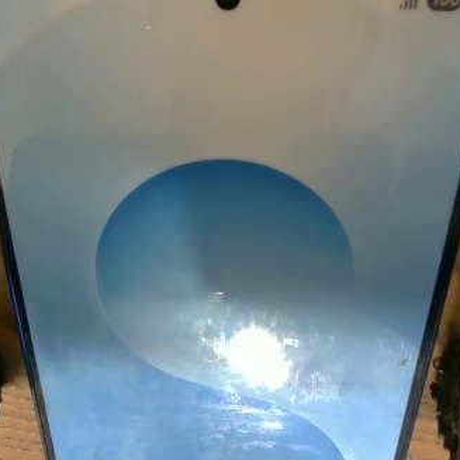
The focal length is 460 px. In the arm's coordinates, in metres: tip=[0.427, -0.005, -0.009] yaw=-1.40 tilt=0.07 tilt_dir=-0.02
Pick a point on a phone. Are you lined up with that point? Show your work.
Phone: at (234, 103)
Going straight down, the gripper lands at: (218, 368)
Error right in the image ≈ 0.001 m
Error up in the image ≈ 0.056 m
Image right, in the arm's axes = (cos(yaw), sin(yaw)) = (cos(-1.40), sin(-1.40)) = (0.170, -0.985)
Image up, in the arm's axes = (-sin(yaw), cos(yaw)) = (0.985, 0.170)
Move = error right · image right + error up · image up = 0.001 · (0.170, -0.985) + 0.056 · (0.985, 0.170) = (0.055, 0.009) m
Goal = tip + move = (0.427, -0.005) + (0.055, 0.009) = (0.482, 0.004) m
Length of the move = √(0.055² + 0.009²) = 0.056 m
Lined up (within 0.02 m)? 0.056 ≥ 0.02, so no
